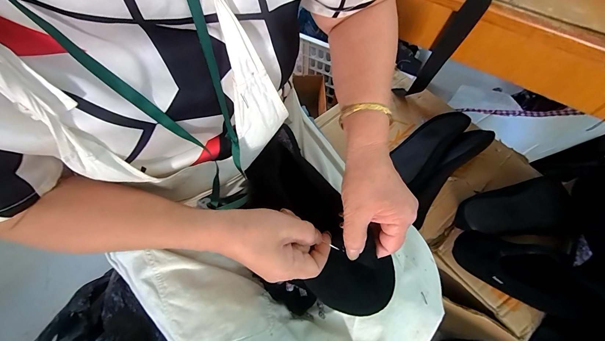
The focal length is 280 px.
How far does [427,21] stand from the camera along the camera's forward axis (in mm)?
475

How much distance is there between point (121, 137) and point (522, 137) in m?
1.010

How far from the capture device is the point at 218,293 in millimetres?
329

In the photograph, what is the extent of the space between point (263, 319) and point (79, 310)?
0.508 meters

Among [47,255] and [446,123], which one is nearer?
[446,123]

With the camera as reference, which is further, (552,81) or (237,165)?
(552,81)

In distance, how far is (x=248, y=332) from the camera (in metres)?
0.313

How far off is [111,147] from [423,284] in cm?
35.6

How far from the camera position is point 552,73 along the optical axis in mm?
432

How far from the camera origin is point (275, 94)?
26.9 cm

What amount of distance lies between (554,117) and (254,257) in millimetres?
972

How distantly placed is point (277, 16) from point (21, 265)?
1.195 meters

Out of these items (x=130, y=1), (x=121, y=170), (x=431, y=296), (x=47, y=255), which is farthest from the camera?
(x=47, y=255)

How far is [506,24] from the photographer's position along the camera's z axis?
15.98 inches

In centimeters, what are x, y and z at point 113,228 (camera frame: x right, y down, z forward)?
(-17.8, 5.4, 26.5)

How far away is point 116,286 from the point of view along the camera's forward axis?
51.7cm

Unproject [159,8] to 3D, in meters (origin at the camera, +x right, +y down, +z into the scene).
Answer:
(-0.088, -0.100, 0.173)

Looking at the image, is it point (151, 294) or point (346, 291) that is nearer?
point (346, 291)

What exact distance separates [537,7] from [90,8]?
0.512 meters

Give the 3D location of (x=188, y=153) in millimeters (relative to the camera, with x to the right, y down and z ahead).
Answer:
(-121, -19, 299)

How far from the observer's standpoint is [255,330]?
12.41 inches

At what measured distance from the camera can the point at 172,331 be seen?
33.4 centimetres

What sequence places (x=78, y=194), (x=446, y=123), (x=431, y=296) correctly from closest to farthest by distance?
(x=78, y=194) < (x=431, y=296) < (x=446, y=123)
